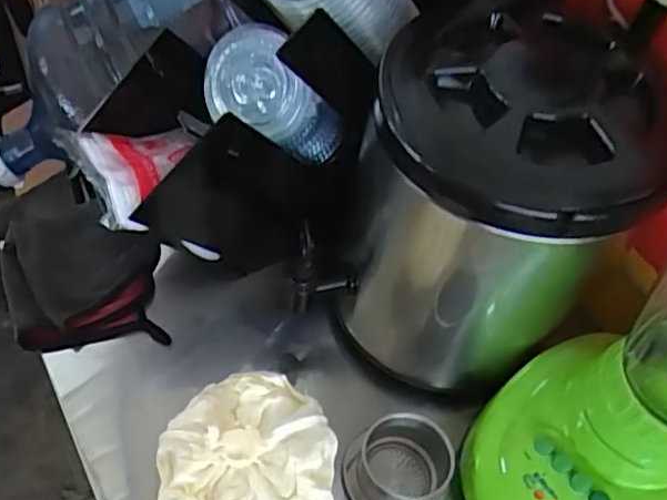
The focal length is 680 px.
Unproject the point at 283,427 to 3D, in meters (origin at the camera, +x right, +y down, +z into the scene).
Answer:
(-0.040, 0.143, 0.536)

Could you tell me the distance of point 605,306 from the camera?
579mm

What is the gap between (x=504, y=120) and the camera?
0.457m

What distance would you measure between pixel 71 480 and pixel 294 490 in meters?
0.973

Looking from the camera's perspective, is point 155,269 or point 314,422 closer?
point 314,422

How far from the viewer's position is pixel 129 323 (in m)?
0.646

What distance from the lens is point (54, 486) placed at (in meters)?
1.276

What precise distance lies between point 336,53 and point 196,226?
0.747 feet

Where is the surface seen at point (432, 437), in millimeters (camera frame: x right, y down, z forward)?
(83, 159, 577)

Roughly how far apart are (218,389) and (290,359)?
0.591 feet

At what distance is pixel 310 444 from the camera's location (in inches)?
20.97

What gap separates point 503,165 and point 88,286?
0.408 m

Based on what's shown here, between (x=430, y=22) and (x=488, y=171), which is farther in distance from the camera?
(x=430, y=22)

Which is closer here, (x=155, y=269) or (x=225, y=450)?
(x=225, y=450)

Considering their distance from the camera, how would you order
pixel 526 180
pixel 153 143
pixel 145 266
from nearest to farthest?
pixel 526 180
pixel 153 143
pixel 145 266

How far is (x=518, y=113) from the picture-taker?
460 mm

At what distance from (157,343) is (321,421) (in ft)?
0.661

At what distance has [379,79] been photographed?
509 mm

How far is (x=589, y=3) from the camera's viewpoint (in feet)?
2.075

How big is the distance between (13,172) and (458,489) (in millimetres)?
683

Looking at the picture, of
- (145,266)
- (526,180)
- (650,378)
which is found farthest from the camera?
(145,266)

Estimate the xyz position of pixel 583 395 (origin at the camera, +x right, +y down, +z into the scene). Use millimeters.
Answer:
(197, 117, 558)

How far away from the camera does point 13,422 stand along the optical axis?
1.317 m
